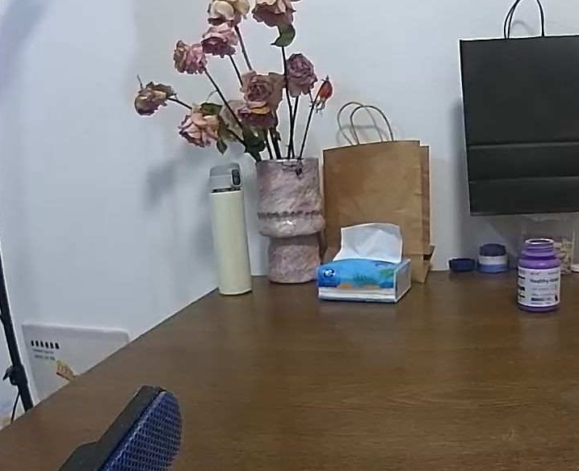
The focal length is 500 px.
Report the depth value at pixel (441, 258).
99 centimeters, roughly.
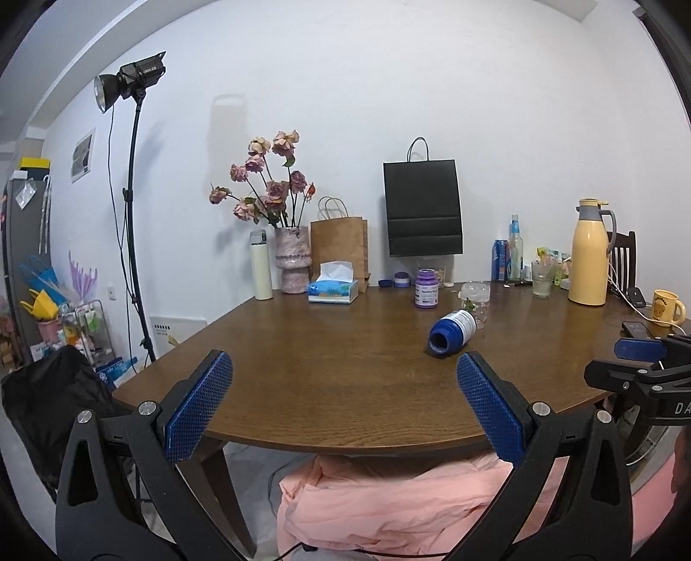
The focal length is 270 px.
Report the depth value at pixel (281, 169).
98 centimeters, roughly.
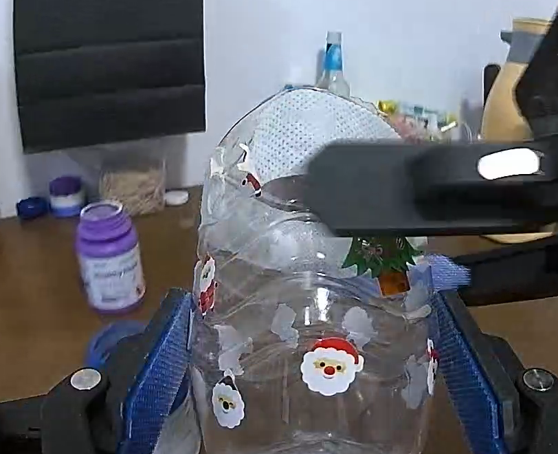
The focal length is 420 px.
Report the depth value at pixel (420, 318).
11 centimeters, roughly.
